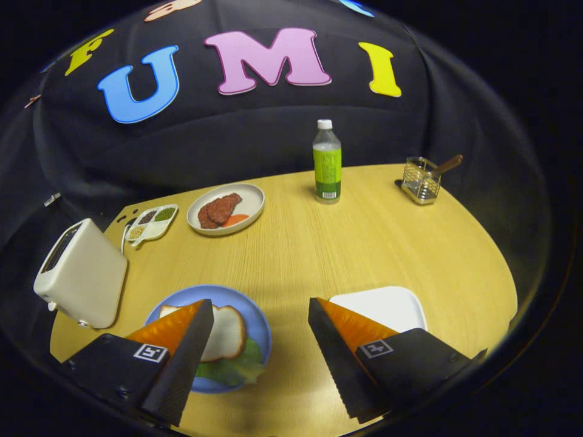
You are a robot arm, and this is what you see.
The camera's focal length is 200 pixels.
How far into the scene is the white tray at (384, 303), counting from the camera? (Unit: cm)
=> Looks like 25.7cm.
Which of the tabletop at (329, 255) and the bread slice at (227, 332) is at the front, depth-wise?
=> The bread slice is closer.
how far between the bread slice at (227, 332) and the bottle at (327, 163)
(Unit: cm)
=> Around 40.3cm, point to point.
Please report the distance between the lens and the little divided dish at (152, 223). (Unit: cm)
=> Estimated at 47.4cm.
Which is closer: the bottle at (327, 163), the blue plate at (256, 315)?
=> The blue plate is closest.
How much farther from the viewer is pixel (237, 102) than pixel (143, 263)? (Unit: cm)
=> Something like 12.9cm.
